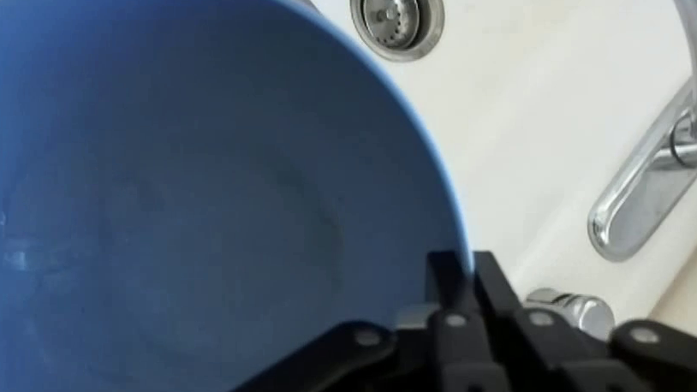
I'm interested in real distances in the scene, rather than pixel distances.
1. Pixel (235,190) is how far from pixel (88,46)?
6.1 centimetres
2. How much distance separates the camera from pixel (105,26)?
16.7 centimetres
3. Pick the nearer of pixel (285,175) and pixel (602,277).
pixel (285,175)
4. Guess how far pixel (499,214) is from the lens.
68.8 centimetres
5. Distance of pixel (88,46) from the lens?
17.0 centimetres
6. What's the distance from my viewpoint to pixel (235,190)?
20.5 centimetres
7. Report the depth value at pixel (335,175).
19.3 centimetres
